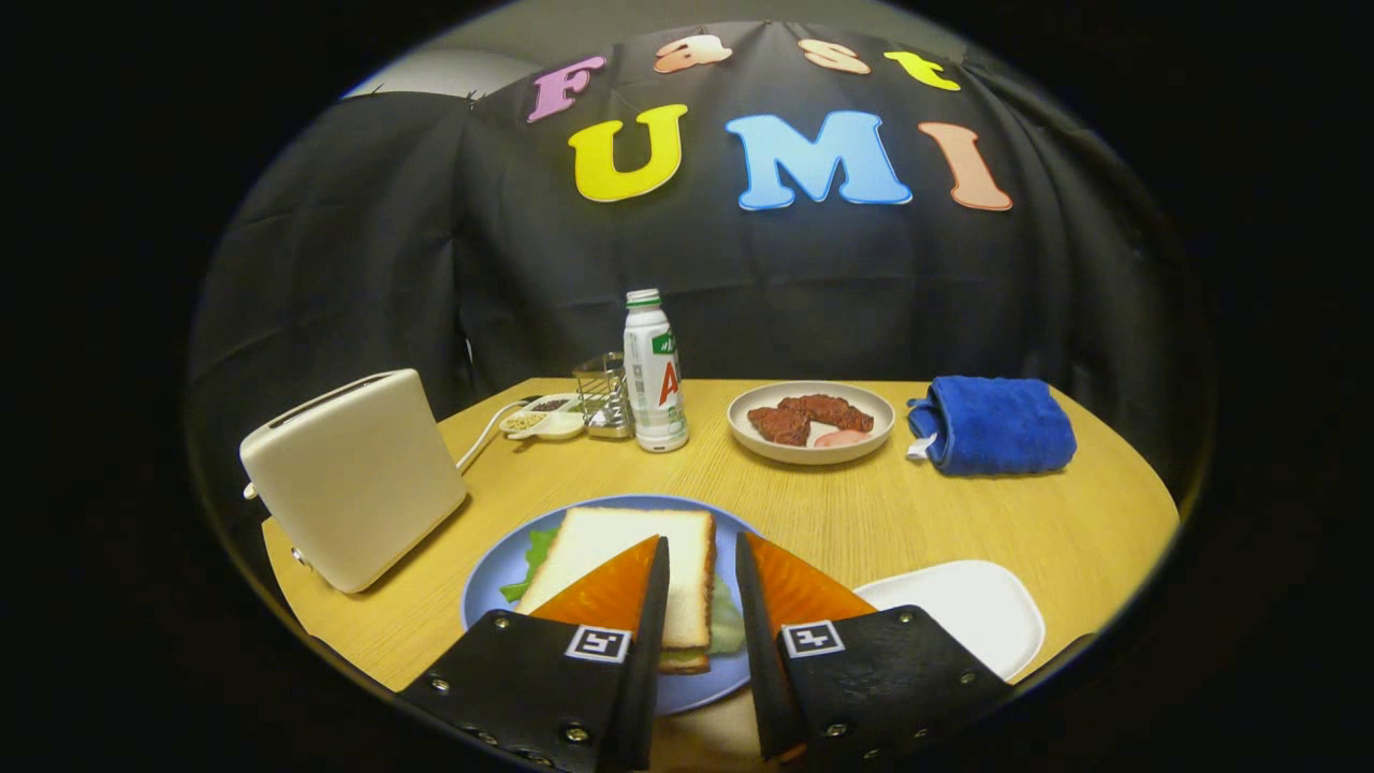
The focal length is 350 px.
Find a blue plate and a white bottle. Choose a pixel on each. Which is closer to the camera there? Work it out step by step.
Blue plate: at (484, 592), depth ~ 16.3 cm
White bottle: at (651, 345), depth ~ 37.3 cm
Comparison: 16.3 < 37.3
Closer to the camera: blue plate
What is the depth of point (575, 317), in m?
0.780
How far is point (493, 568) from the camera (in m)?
0.184
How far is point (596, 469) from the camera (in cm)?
38.3
